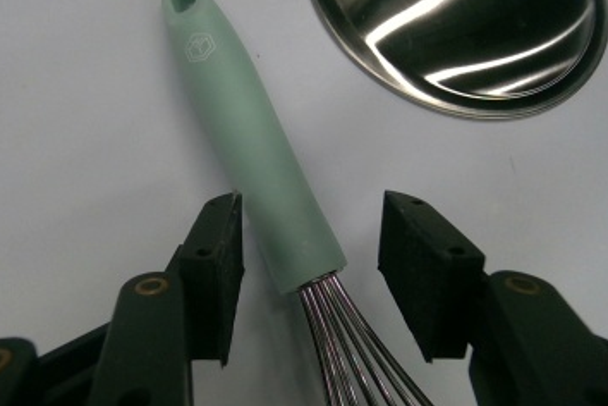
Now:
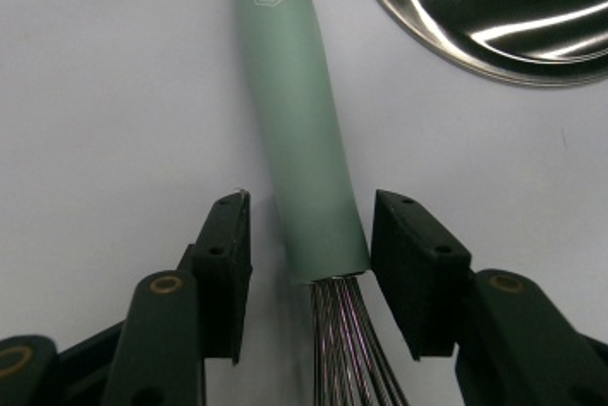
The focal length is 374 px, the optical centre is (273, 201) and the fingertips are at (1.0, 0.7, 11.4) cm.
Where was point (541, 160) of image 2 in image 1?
[493, 184]
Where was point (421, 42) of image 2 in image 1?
[381, 83]
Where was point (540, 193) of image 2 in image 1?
[494, 214]
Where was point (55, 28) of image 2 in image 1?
[49, 79]
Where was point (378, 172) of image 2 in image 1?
[339, 195]
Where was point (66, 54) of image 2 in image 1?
[58, 101]
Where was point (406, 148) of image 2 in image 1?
[367, 175]
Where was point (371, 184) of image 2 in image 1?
[334, 206]
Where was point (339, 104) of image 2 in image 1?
[291, 134]
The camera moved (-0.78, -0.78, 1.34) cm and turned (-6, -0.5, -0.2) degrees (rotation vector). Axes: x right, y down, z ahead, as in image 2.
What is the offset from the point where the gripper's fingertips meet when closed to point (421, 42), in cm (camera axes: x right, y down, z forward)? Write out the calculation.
In image 1: (381, 83)
Lens distortion: small
Corrected for the turn = (381, 83) rotated by (6, 0.5, 0.2) degrees = (389, 38)
Parallax in x = 389 - 421 = -32 px
Pixels from centre = 389 - 273 = 116 px
Depth = (focal length * move right - pixels from centre * move ahead) / parallax = (374 * (-0.78) - 116 * 1.34) / (-32) = (-291.72 - 155.44) / (-32) = -447.16 / (-32) = 14.0 cm
Right of the camera = (x - centre x) * depth / focal length = (421 - 273) * 14.0 / 374 = 5.5 cm
Down from the camera = (y - centre y) * depth / focal length = (42 - 201) * 14.0 / 374 = -6.0 cm
From the fingertips = (right, down, depth) - fingertips = (5.5, -6.0, 14.0) - (1.0, 0.7, 11.4) = (4.5, -6.7, 2.6) cm
If I closed now, would that point be between the fingertips? no
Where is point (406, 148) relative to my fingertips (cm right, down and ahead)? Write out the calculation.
In image 1: (367, 175)
Lens distortion: small
Corrected for the turn = (367, 175) rotated by (6, 0.5, 0.2) degrees = (372, 135)
Parallax in x = 372 - 406 = -34 px
Pixels from centre = 372 - 273 = 99 px
Depth = (focal length * move right - pixels from centre * move ahead) / parallax = (374 * (-0.78) - 99 * 1.34) / (-34) = (-291.72 - 132.66) / (-34) = -424.38 / (-34) = 12.5 cm
Right of the camera = (x - centre x) * depth / focal length = (406 - 273) * 12.5 / 374 = 4.4 cm
Down from the camera = (y - centre y) * depth / focal length = (148 - 201) * 12.5 / 374 = -1.8 cm
From the fingertips = (right, down, depth) - fingertips = (4.4, -1.8, 12.5) - (1.0, 0.7, 11.4) = (3.4, -2.5, 1.1) cm
If I closed now, would that point be between the fingertips? no
